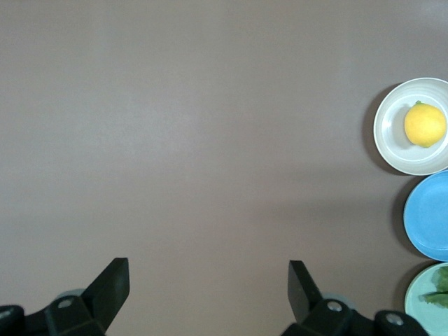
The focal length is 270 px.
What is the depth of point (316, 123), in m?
0.578
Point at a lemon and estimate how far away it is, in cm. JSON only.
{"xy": [425, 125], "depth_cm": 51.2}
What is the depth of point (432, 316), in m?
0.597
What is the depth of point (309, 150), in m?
0.584
